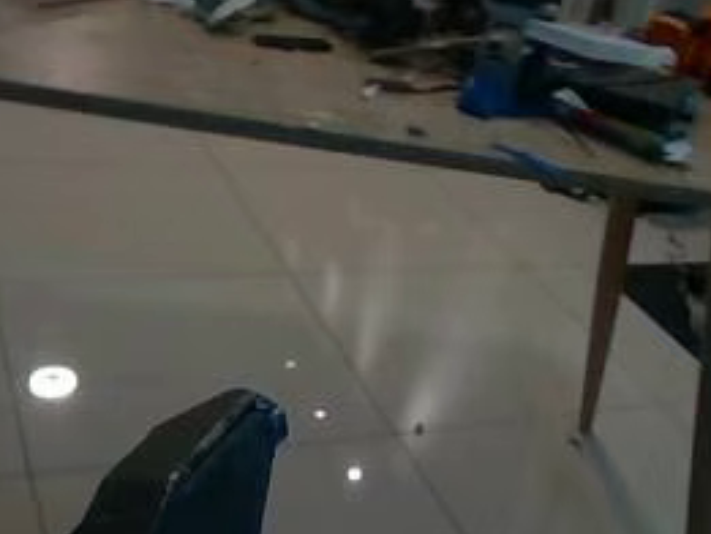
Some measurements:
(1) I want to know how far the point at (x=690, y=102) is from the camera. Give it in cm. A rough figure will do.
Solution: ~122 cm.
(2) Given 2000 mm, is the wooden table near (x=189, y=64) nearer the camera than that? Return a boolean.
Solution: True
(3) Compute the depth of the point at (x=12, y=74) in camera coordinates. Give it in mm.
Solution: ~1042 mm.
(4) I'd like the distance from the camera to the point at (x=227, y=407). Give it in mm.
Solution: ~115 mm.
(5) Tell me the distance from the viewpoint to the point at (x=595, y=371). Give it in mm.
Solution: ~1904 mm.
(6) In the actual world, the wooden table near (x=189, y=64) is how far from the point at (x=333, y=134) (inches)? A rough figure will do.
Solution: ~7 in.
